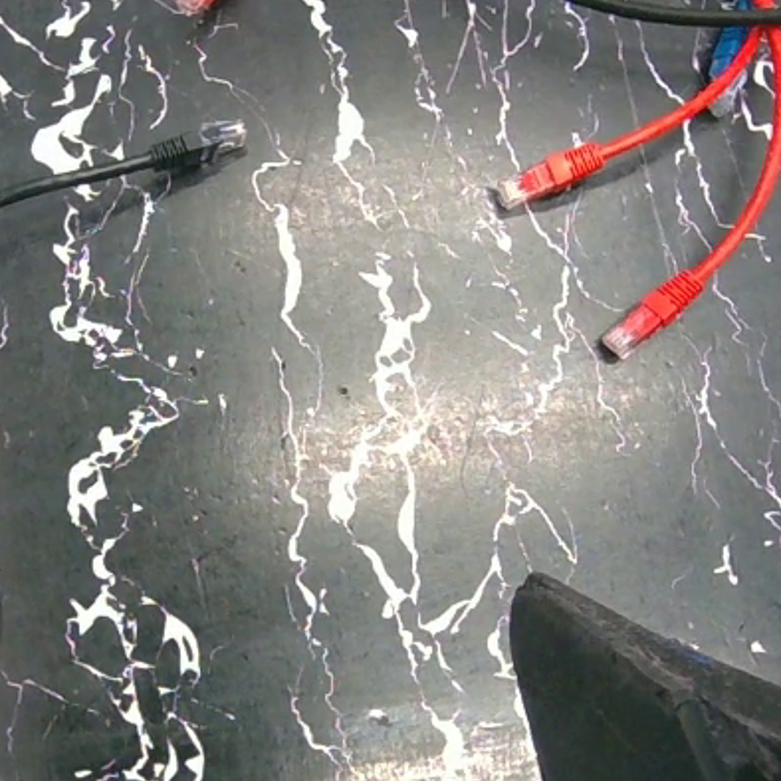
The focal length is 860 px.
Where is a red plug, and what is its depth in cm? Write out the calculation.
Pixel: (569, 165)
Edge pixels: (498, 201), (603, 149)
Size in pixels = √((603 − 498)² + (201 − 149)²) = 117 px
Physical size ≈ 4.6 cm
Distance from the camera = focal length × physical size ÷ size in pixels = 860 × 4.6 ÷ 117 = 33.8 cm
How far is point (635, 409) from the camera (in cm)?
35.8
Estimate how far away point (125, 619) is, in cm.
35.0
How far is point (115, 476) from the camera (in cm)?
35.8
